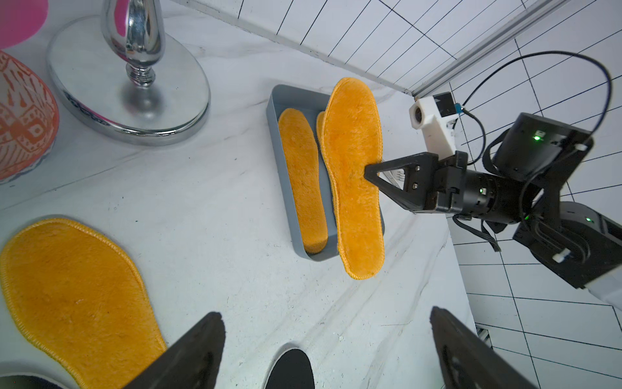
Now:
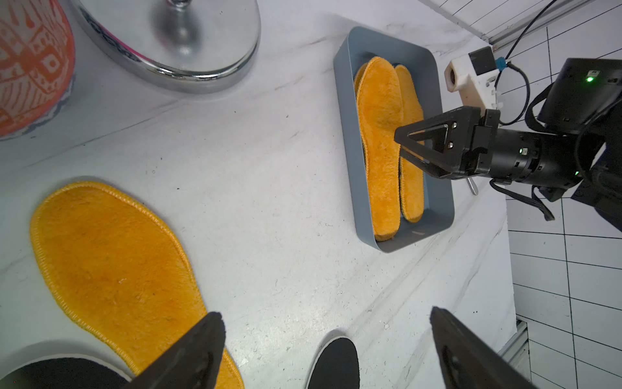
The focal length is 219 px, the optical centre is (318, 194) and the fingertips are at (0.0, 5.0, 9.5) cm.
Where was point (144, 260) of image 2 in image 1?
[102, 282]
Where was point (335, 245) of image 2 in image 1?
[284, 263]
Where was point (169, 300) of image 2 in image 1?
[122, 317]
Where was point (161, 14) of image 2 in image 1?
[129, 91]
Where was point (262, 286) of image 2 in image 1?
[214, 303]
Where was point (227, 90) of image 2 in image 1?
[182, 142]
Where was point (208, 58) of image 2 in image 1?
[167, 119]
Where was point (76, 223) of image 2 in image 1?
[42, 252]
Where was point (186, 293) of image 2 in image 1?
[139, 310]
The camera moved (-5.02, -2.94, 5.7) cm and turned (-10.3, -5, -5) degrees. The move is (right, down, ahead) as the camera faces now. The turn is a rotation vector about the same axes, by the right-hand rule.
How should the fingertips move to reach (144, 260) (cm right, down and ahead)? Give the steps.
In image 1: (102, 282)
Lens distortion: small
With the camera's turn undone = (102, 282) rotated by (10.3, 5, 5) degrees = (141, 218)
Parallax in y = 218 - 260 = -42 px
Pixels from centre = 218 - 194 = 24 px
Depth = (focal length · move down - pixels from centre · move ahead) / parallax = (219 · (-2.94) - 24 · 5.7) / (-42) = (-643.86 - 136.8) / (-42) = -780.66 / (-42) = 18.6 cm
Right of the camera ≈ -14.9 cm
Down from the camera ≈ 5.2 cm
From the fingertips = (right, down, depth) - fingertips = (-14.9, 5.2, 18.6) - (0.0, 5.0, 9.5) = (-14.9, 0.2, 9.1) cm
Between the fingers? no
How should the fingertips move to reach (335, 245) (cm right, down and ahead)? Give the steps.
In image 1: (284, 263)
Lens distortion: small
With the camera's turn undone = (284, 263) rotated by (10.3, 5, 5) degrees = (300, 219)
Parallax in x = 300 - 335 = -35 px
Pixels from centre = 300 - 318 = -18 px
Depth = (focal length · move right - pixels from centre · move ahead) / parallax = (219 · (-5.02) - (-18) · 5.7) / (-35) = (-1099.38 - (-102.6)) / (-35) = -996.78 / (-35) = 28.5 cm
Right of the camera ≈ 2.2 cm
Down from the camera ≈ 6.2 cm
From the fingertips = (right, down, depth) - fingertips = (2.2, 6.2, 28.5) - (0.0, 5.0, 9.5) = (2.2, 1.2, 19.0) cm
Between the fingers? no
